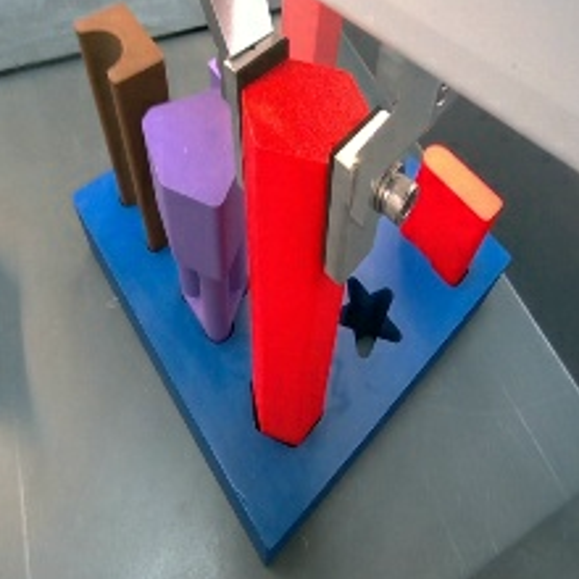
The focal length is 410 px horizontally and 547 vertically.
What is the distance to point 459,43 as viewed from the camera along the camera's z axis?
0.07 m

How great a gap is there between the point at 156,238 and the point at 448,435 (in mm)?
227

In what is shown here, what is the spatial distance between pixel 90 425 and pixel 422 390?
23.6cm

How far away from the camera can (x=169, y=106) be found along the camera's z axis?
0.619 ft

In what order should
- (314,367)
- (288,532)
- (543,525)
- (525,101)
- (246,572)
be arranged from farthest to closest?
(543,525) > (246,572) > (288,532) > (314,367) > (525,101)

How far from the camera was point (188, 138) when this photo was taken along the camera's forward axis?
0.591ft

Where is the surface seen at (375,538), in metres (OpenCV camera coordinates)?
(0.054, 0.118, 0.260)

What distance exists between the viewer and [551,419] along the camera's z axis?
304 mm

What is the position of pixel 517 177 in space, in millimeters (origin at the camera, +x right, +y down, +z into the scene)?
(186, -69, 336)

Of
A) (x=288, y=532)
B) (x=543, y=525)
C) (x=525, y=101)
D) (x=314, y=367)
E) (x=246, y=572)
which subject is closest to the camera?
(x=525, y=101)

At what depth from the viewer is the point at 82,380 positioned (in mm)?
287

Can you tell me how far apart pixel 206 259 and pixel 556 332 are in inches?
11.33

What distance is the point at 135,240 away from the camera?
0.918 feet

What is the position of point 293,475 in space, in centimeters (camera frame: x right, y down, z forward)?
(0.2, 7.6, 22.3)

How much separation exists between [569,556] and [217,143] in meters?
0.27

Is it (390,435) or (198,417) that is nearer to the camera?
(198,417)

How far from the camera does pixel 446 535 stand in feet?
0.86

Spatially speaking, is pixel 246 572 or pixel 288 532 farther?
pixel 246 572

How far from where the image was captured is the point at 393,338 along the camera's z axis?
0.28 m

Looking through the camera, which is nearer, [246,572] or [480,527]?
[246,572]

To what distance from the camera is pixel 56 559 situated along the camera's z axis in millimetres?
239

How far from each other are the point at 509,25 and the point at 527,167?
0.31 m

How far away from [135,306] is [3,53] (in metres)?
0.31
